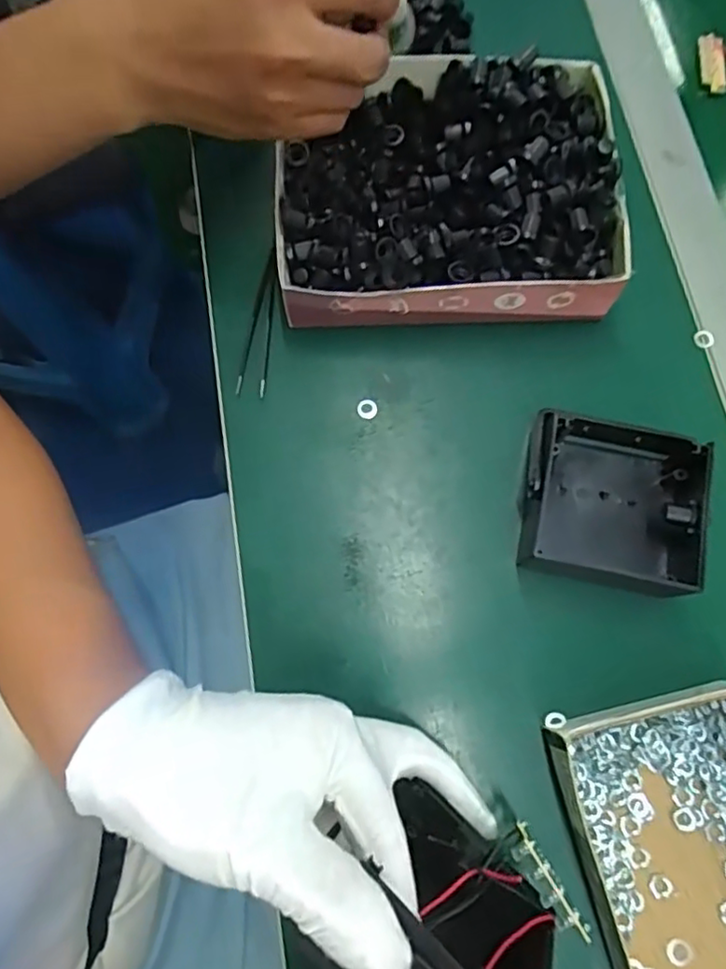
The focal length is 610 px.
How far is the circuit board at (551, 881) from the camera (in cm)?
26.5
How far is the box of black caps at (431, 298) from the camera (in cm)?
37.9
